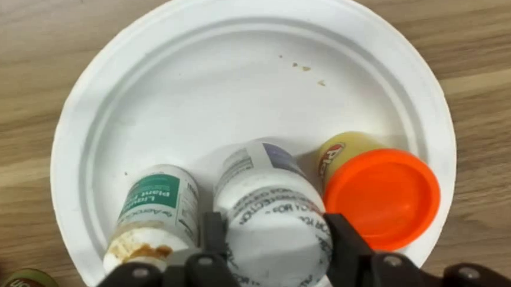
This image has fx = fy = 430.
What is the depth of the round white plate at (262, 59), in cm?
22.0
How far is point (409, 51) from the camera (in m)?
0.207
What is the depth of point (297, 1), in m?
0.197
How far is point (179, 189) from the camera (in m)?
0.227
